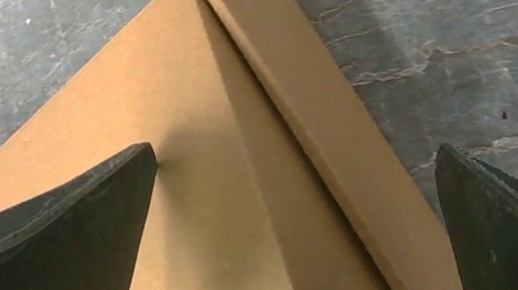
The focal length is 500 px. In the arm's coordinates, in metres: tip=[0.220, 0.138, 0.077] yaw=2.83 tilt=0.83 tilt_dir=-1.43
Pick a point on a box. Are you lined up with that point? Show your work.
Box: pixel (214, 224)
Spot straight below the gripper: (294, 154)
Gap right in the picture: about -0.015 m
Gap up in the picture: about -0.016 m
Picture right, in the arm's axes = (cos(yaw), sin(yaw)) = (cos(2.83), sin(2.83)) = (-0.952, 0.307)
Picture up, in the arm's axes = (-sin(yaw), cos(yaw)) = (-0.307, -0.952)
Move = gap right * picture right + gap up * picture up = -0.015 * (-0.952, 0.307) + (-0.016) * (-0.307, -0.952) = (0.019, 0.011) m
Target = tip + move = (0.220, 0.138) + (0.019, 0.011) = (0.239, 0.149) m
Distance to move = sqrt(0.019^2 + 0.011^2) = 0.022 m
Lined up (within 0.02 m)? 0.022 >= 0.02, so no
